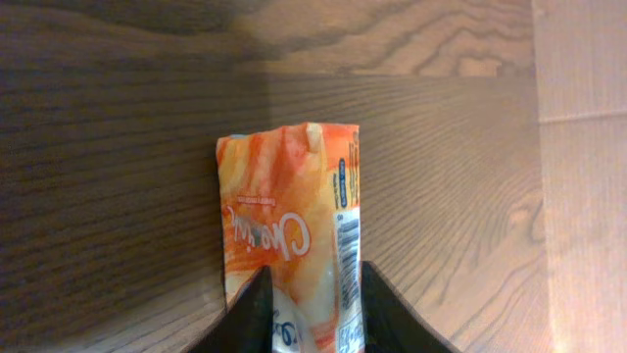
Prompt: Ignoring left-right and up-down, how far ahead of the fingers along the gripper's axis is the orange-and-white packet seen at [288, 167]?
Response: 0.4 in from the fingertips.

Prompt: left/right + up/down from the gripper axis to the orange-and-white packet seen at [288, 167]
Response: It's 0.2 in to the left and 1.4 in up.

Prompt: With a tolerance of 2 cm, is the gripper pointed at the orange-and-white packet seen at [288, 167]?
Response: no

